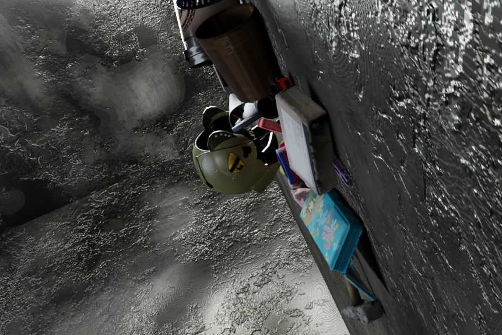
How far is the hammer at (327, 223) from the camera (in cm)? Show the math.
Opposite edges: (305, 189), (341, 249)
True size across the view: about 16.9 cm
Size in the image = sqrt((341 - 305)^2 + (249 - 189)^2) = 70 px
Focal length: about 530 px
Distance = focal length * true size / size in the image = 530 * 16.9 / 70 = 128.0 cm
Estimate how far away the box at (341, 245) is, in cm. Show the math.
Opposite edges: (311, 190), (375, 300)
True size across the view: about 24.1 cm
Size in the image = sqrt((375 - 311)^2 + (300 - 190)^2) = 127 px
Distance = focal length * true size / size in the image = 530 * 24.1 / 127 = 100.6 cm
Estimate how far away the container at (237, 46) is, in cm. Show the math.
Opposite edges: (215, 14), (269, 95)
True size across the view: about 20.0 cm
Size in the image = sqrt((269 - 215)^2 + (95 - 14)^2) = 97 px
Distance = focal length * true size / size in the image = 530 * 20.0 / 97 = 109.3 cm
